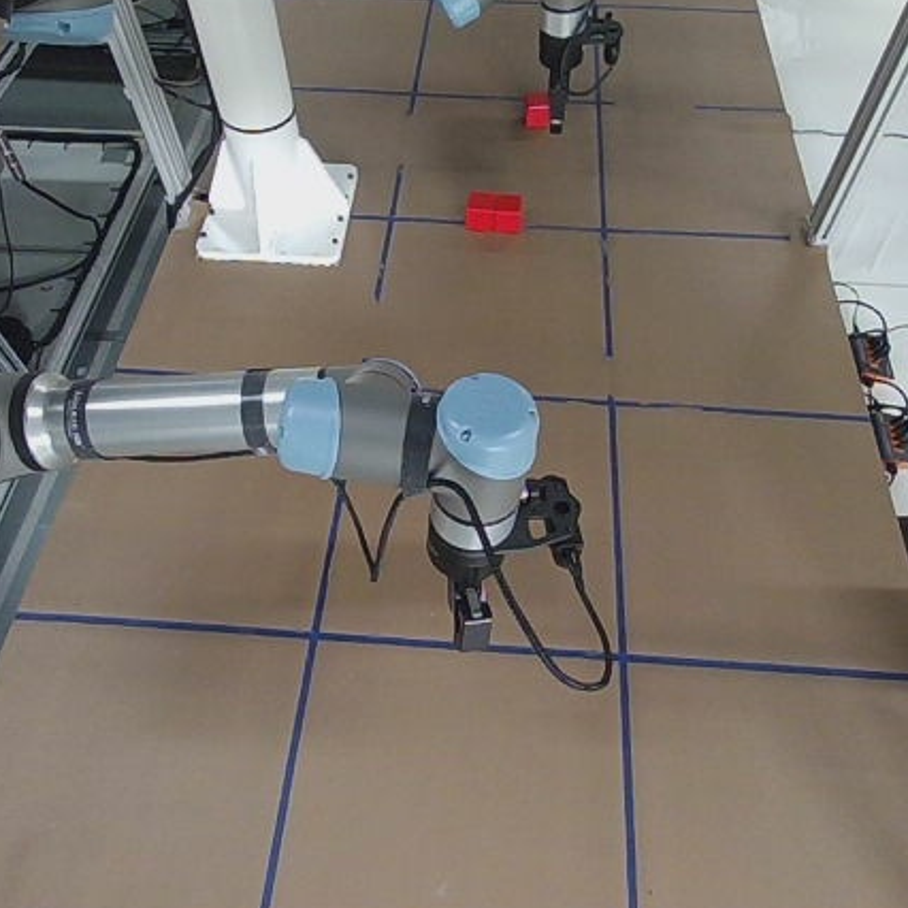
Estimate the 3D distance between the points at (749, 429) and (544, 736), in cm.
56.5
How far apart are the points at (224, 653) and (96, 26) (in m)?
0.720
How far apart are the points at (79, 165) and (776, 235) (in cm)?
235.4
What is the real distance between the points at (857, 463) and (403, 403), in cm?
86.6
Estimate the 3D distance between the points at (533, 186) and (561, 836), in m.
1.129
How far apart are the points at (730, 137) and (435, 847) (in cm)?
142.2
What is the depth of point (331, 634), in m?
1.027
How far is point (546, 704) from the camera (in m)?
0.975
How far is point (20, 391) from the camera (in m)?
0.715
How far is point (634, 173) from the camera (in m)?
1.561
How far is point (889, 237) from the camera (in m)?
1.611
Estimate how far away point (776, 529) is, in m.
1.113
